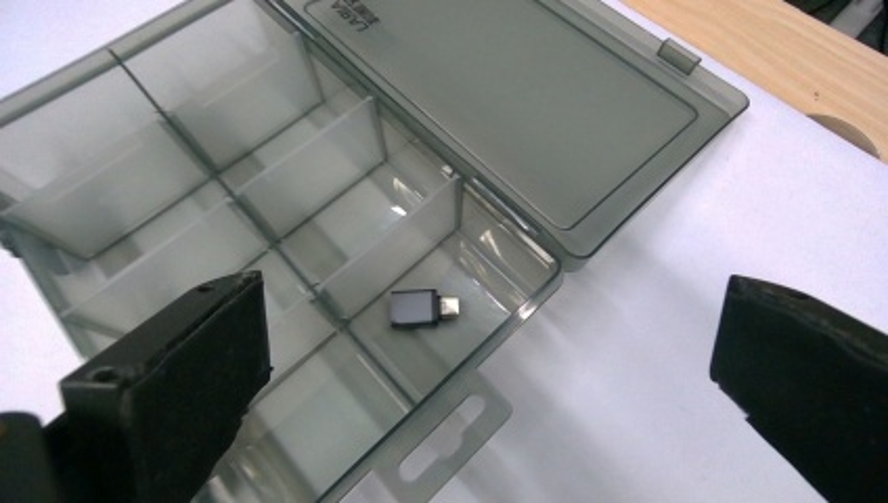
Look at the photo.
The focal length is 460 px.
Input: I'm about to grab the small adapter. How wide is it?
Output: 0.5 inches
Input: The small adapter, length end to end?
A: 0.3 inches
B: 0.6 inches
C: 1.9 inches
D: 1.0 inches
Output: D
